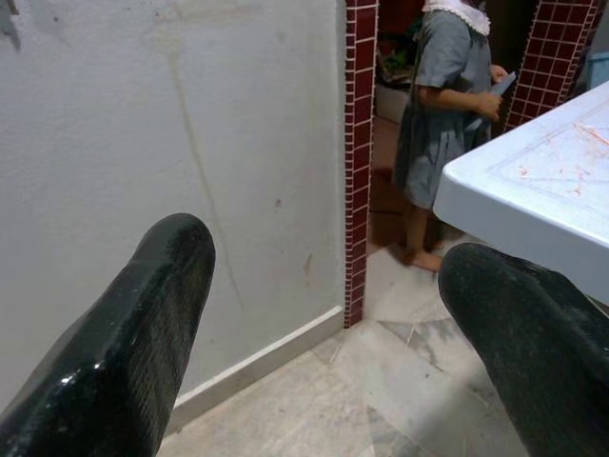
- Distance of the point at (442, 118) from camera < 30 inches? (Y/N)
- N.
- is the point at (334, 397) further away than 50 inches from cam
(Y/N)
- N.
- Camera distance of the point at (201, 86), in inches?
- About 23 inches.
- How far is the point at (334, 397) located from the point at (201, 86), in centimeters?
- About 74 centimeters.
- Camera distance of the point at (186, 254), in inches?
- About 3 inches.
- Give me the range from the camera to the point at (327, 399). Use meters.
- About 0.91 meters.
